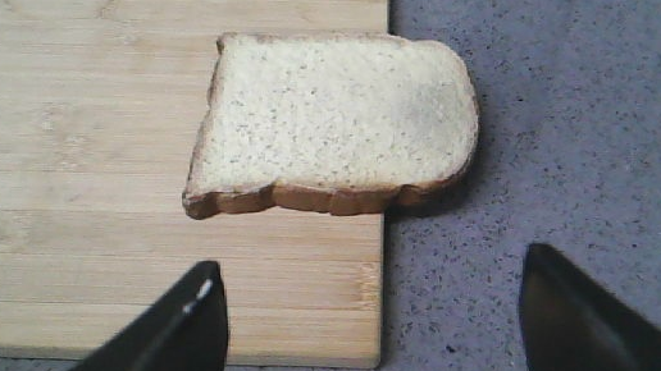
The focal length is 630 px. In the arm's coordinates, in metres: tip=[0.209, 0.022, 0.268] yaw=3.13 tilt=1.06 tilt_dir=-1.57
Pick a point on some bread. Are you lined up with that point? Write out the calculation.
Bread: pixel (331, 122)
Going straight down, the gripper lands: below the picture
Error right in the picture: about -0.027 m
Error up in the picture: about 0.152 m
Picture right, in the arm's axes = (cos(yaw), sin(yaw)) = (cos(3.13), sin(3.13)) = (-1.000, 0.012)
Picture up, in the arm's axes = (-sin(yaw), cos(yaw)) = (-0.012, -1.000)
Move = error right * picture right + error up * picture up = -0.027 * (-1.000, 0.012) + 0.152 * (-0.012, -1.000) = (0.025, -0.152) m
Goal = tip + move = (0.209, 0.022) + (0.025, -0.152) = (0.234, -0.130) m
Length of the move = sqrt(0.025^2 + (-0.152)^2) = 0.154 m
Lined up (within 0.02 m)? 0.154 >= 0.02, so no
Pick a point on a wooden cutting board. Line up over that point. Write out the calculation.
Wooden cutting board: pixel (114, 156)
Going straight down, the gripper lands: below the picture
Error right in the picture: about -0.138 m
Error up in the picture: about 0.145 m
Picture right, in the arm's axes = (cos(yaw), sin(yaw)) = (cos(3.13), sin(3.13)) = (-1.000, 0.012)
Picture up, in the arm's axes = (-sin(yaw), cos(yaw)) = (-0.012, -1.000)
Move = error right * picture right + error up * picture up = -0.138 * (-1.000, 0.012) + 0.145 * (-0.012, -1.000) = (0.136, -0.147) m
Goal = tip + move = (0.209, 0.022) + (0.136, -0.147) = (0.345, -0.125) m
Length of the move = sqrt(0.136^2 + (-0.147)^2) = 0.200 m
Lined up before moving (within 0.02 m)? 0.200 >= 0.02, so no
